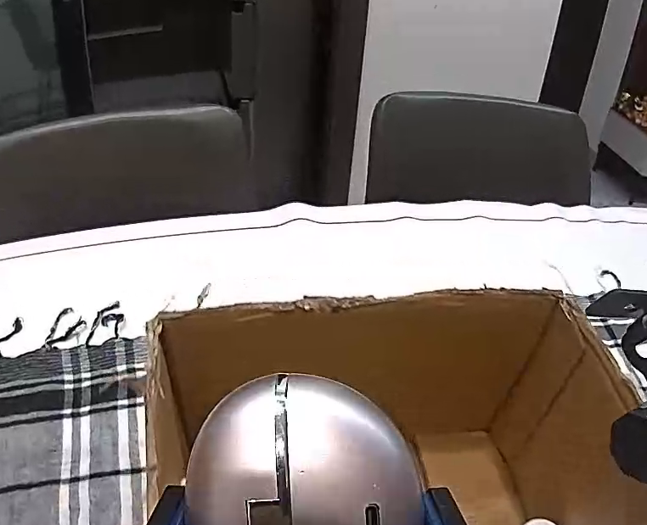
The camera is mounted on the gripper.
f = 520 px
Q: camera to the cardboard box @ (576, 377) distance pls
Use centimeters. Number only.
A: 27.4
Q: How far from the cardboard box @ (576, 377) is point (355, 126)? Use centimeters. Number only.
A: 129.0
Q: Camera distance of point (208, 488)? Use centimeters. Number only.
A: 9.3
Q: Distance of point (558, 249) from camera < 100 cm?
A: Yes.
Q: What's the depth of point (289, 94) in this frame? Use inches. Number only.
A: 63.6
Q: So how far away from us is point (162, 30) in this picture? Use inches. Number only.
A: 114.4
